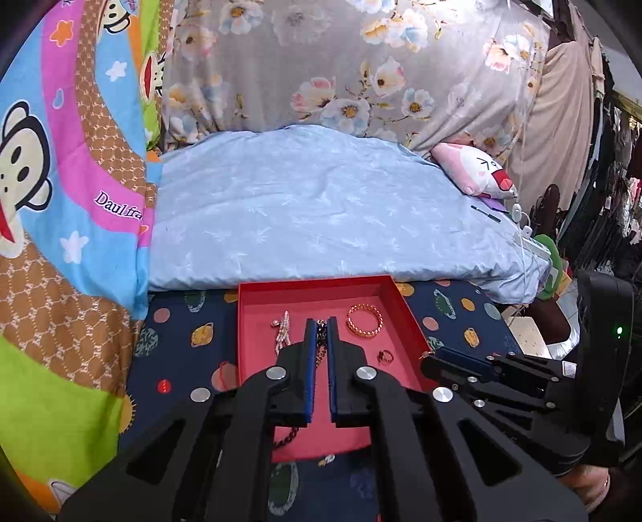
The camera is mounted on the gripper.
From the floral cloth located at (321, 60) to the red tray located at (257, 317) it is 96.4cm.
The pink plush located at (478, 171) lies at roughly 86.3cm from the camera.
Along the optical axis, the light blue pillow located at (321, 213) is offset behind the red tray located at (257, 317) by 18.7cm.
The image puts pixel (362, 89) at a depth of 85.7cm.
